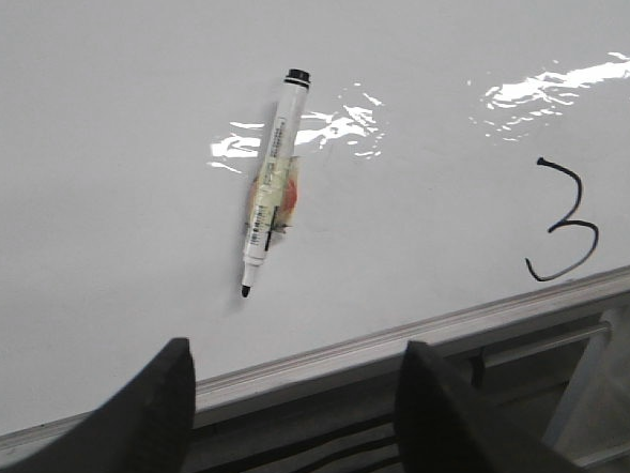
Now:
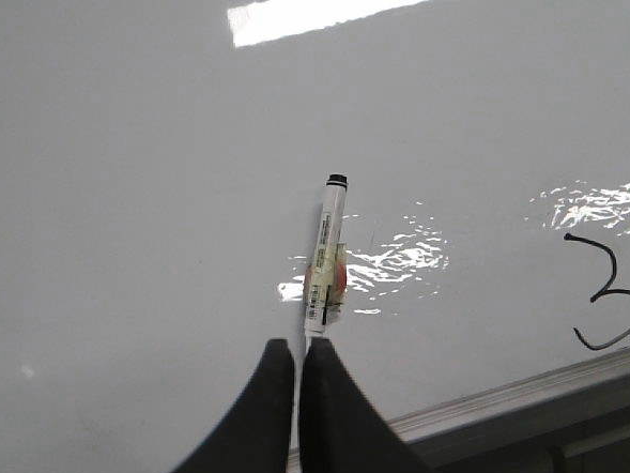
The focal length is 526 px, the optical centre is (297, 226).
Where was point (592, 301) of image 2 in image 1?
[549, 231]
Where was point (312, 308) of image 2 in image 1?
[255, 232]
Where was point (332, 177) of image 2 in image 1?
[292, 72]
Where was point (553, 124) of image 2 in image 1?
[550, 27]
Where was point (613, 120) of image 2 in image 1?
[614, 29]
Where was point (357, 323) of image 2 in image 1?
[303, 245]
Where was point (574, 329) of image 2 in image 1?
[526, 259]
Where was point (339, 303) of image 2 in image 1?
[286, 225]
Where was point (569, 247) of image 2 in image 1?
[539, 173]
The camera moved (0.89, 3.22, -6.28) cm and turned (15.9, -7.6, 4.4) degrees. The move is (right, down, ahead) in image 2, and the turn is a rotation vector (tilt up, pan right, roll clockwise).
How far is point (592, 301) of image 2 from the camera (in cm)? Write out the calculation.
Same point in image 1: (549, 231)
Lens distortion: small
With the camera's turn undone = (549, 231) rotated by (-15.9, 7.6, -4.4) degrees = (659, 363)
Parallax in x = 659 - 592 = 67 px
Pixels from centre = 659 - 297 = 362 px
Depth = (focal length * move right - pixels from centre * move ahead) / parallax = (526 * 0.89 - 362 * (-6.28)) / 67 = (468.14 - (-2273.36)) / 67 = 2741.5 / 67 = 40.9 cm
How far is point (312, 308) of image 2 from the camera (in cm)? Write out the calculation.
Same point in image 1: (255, 232)
Lens distortion: small
With the camera's turn undone = (255, 232) rotated by (-15.9, 7.6, -4.4) degrees = (331, 383)
Parallax in y = 383 - 308 = 75 px
Pixels from centre = 383 - 226 = 157 px
Depth = (focal length * move down - pixels from centre * move ahead) / parallax = (526 * 3.22 - 157 * (-6.28)) / 75 = (1693.72 - (-985.96)) / 75 = 2679.68 / 75 = 35.7 cm
